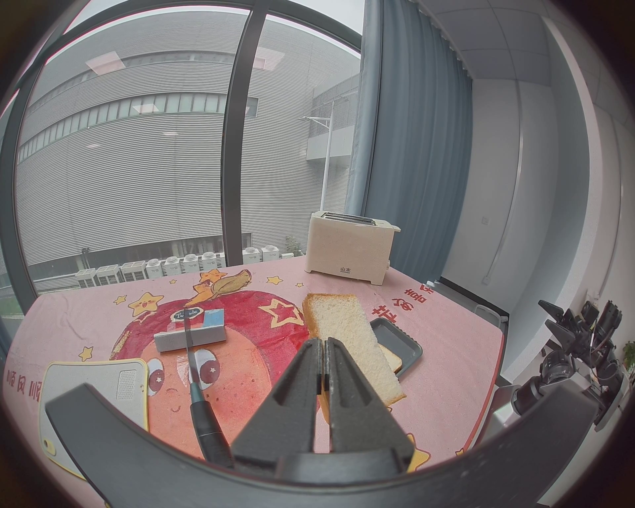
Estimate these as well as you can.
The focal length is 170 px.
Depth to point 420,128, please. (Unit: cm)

86.6 cm

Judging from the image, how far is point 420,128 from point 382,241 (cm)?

102.8 cm

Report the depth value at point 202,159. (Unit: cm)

55.9 cm

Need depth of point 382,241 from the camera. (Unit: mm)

435 mm

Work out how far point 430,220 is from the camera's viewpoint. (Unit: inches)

50.5 in

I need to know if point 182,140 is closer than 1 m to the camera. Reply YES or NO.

YES

